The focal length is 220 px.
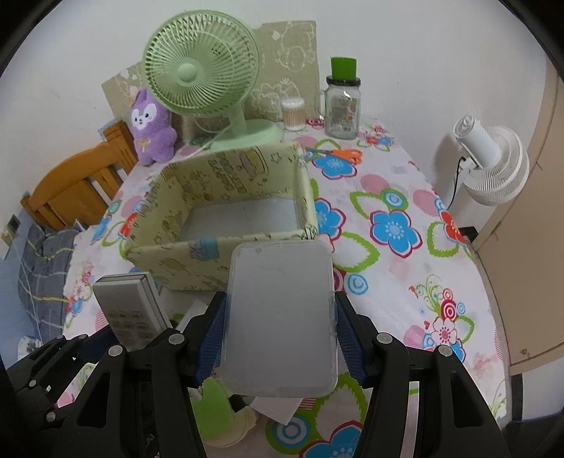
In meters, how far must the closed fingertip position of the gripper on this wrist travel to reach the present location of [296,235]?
0.059

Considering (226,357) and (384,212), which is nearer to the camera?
(226,357)

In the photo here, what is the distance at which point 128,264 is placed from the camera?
0.979ft

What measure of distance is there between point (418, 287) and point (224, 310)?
0.766 feet

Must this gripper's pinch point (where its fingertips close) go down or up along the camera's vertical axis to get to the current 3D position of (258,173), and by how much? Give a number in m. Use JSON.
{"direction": "up", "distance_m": 0.130}

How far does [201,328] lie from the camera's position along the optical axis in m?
0.083

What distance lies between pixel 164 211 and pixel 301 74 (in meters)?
0.460

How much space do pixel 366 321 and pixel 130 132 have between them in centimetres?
74.2

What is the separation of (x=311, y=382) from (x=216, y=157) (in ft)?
0.896

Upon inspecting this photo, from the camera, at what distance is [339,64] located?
0.991ft

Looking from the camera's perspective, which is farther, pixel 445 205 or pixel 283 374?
pixel 445 205

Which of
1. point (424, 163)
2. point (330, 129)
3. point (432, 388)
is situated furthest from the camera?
point (424, 163)

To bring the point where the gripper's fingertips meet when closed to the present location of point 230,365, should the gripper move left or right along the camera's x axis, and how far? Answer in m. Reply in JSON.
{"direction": "left", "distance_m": 0.025}

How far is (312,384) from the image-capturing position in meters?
0.085

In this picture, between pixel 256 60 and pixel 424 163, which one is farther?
pixel 424 163

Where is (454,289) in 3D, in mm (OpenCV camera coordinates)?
(228, 63, 211)

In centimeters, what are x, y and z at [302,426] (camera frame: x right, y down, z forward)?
(2.2, 18.3, 15.5)

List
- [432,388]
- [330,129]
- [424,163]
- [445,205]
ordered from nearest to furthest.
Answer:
[432,388] < [330,129] < [445,205] < [424,163]

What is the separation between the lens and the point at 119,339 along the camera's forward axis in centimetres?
11.3

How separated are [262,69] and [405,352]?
58.5 centimetres

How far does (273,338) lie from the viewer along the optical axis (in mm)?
98

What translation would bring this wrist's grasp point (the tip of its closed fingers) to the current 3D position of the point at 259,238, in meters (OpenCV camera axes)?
(-0.018, -0.039, 0.042)

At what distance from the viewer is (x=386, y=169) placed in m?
0.359

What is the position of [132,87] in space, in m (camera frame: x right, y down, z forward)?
(-0.405, -0.421, 0.376)

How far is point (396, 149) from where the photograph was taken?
398 mm

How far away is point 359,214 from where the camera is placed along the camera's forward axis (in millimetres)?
302

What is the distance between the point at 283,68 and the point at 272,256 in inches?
20.51
